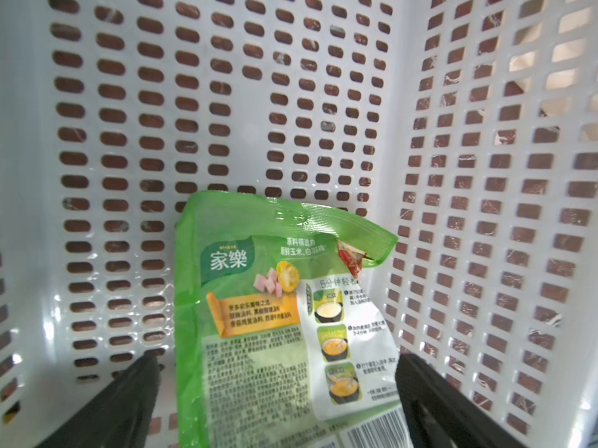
Align with the white perforated basket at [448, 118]: left or right? Answer: Right.
Determine the axial distance between the fingertips and the green packet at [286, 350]. (in mm) Answer: That'd be 19 millimeters.
what sideways move puts the gripper in line with the green packet (mm)? Answer: Best guess: 4 millimeters to the right.
70 millimeters forward along the gripper axis — would that still leave it short of the white perforated basket? Yes or no? Answer: Yes.
